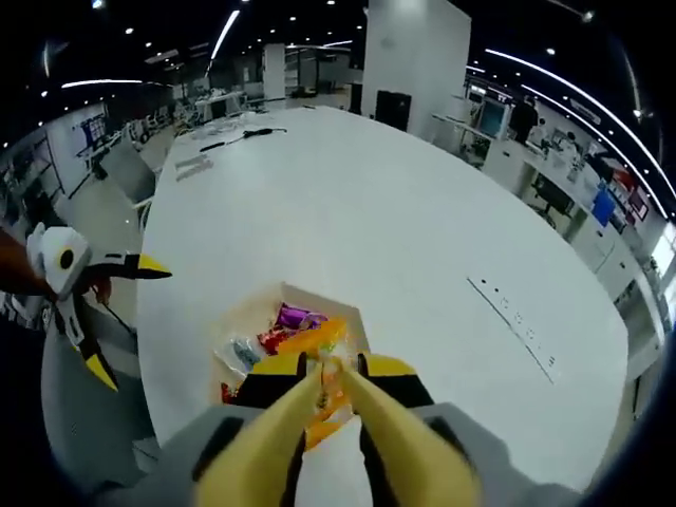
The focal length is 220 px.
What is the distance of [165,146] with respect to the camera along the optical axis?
3.367 metres

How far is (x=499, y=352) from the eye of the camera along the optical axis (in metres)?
0.263

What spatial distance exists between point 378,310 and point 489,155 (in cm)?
218.1

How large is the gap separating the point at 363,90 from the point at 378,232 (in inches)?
126.18

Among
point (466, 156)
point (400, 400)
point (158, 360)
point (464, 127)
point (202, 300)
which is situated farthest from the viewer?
point (466, 156)

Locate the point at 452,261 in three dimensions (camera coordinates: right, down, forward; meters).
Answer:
(0.232, 0.010, 0.395)

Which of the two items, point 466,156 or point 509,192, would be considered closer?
point 509,192

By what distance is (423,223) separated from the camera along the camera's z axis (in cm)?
47.1

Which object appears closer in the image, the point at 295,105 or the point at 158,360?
the point at 158,360

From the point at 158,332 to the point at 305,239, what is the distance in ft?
1.040

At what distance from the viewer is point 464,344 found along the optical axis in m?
0.278

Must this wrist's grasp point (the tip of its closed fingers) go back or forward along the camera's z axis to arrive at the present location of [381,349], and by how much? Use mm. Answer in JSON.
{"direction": "forward", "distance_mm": 151}

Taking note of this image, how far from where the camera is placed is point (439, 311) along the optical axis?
32.0 centimetres

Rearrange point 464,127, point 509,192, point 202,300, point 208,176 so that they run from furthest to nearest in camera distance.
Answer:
point 464,127
point 509,192
point 208,176
point 202,300

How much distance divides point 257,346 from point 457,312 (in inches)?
12.19

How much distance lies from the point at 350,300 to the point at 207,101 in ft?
18.191

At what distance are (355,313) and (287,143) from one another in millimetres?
769

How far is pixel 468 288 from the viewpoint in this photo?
1.150 ft

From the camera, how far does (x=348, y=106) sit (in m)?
3.197

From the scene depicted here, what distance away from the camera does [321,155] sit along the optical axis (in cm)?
70.4

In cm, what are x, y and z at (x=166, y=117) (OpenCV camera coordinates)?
(-484.4, -400.0, 407.3)

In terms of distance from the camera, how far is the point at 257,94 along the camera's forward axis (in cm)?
458.2

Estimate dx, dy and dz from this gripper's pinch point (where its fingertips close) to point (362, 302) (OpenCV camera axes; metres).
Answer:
(0.031, 0.014, 0.201)

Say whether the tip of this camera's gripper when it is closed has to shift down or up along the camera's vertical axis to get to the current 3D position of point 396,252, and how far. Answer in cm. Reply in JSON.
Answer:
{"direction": "up", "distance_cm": 6.2}

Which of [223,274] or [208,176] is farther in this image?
[208,176]

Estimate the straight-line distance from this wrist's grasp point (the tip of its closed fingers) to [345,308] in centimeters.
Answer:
15.9

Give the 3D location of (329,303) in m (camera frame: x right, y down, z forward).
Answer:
(-0.007, 0.063, 0.292)
